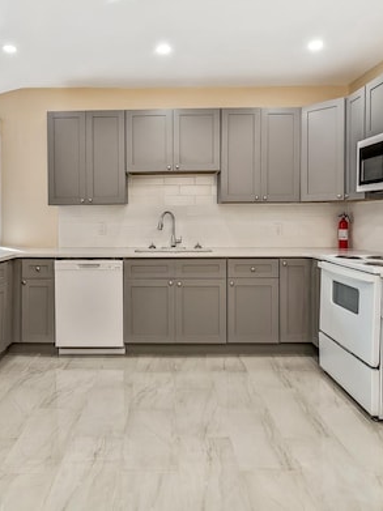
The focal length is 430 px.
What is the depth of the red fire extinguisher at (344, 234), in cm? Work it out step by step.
Edges: (344, 213), (343, 250)
Actual size ≈ 35.0 cm
Apparent size = sqrt((344 - 343)^2 + (250 - 213)^2) = 37 px
Depth = focal length * actual size / apparent size = 430 * 35.0 / 37 = 406.8 cm
